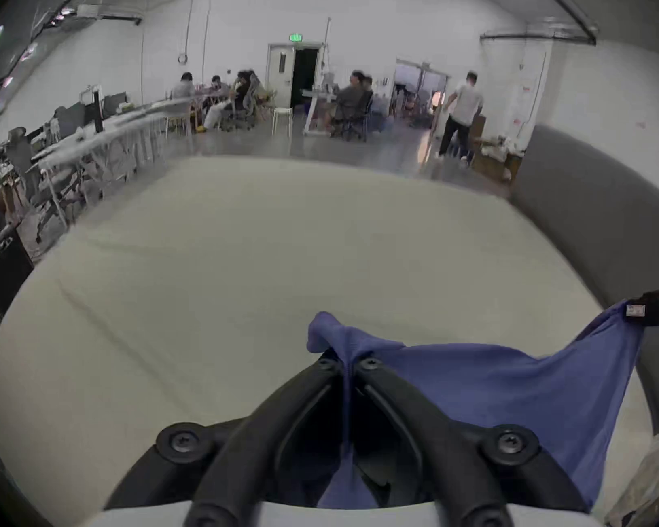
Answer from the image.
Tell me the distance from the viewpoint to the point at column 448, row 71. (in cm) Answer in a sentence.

In camera coordinates, the point at column 448, row 71 has a depth of 443.1cm.

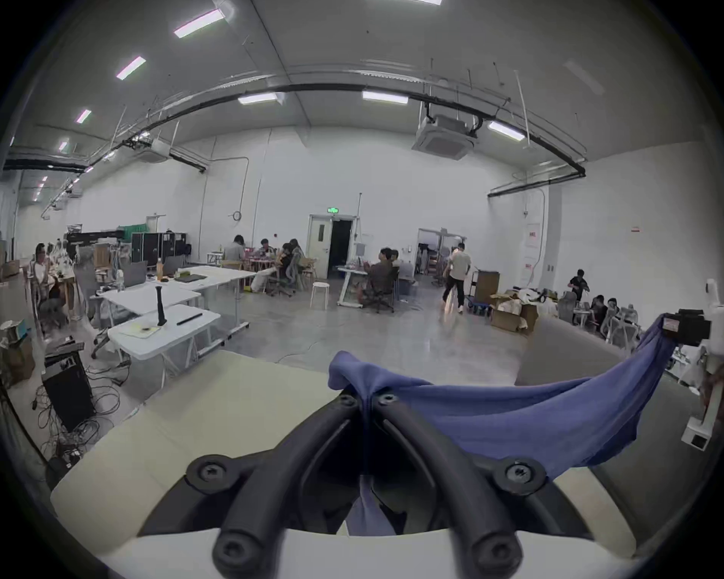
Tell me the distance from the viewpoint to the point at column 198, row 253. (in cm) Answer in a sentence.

In camera coordinates, the point at column 198, row 253 has a depth of 659.2cm.

